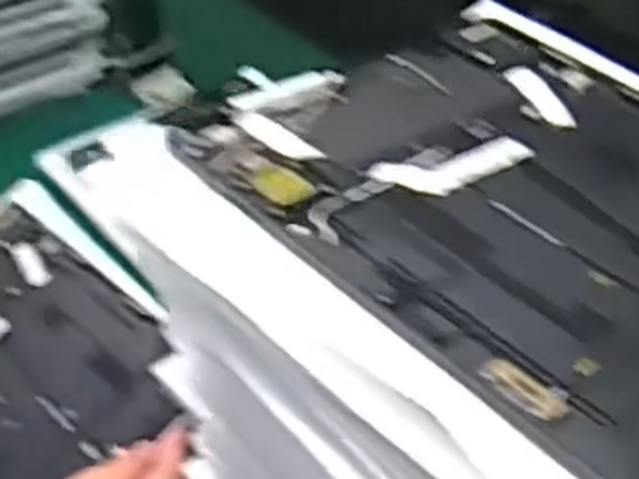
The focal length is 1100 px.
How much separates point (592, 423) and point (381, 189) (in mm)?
128

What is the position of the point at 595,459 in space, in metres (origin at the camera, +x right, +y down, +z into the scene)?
(0.072, 0.057, 0.277)

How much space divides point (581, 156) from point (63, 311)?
41.1cm

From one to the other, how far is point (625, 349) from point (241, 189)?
0.14 metres

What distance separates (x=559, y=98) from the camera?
1.433ft

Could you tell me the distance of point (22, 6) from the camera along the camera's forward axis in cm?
96.7

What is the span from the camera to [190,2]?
110.2 cm

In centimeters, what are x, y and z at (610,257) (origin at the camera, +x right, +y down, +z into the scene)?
(9.6, 0.6, 35.3)

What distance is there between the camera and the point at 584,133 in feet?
1.37

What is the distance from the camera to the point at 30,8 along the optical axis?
0.97 metres

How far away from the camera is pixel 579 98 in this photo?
0.44 metres

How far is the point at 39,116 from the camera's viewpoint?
3.438 feet

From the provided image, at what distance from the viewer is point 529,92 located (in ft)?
1.45

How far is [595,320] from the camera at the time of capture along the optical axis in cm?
32.7

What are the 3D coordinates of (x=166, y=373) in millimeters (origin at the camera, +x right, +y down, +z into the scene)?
(-65, 58, 486)
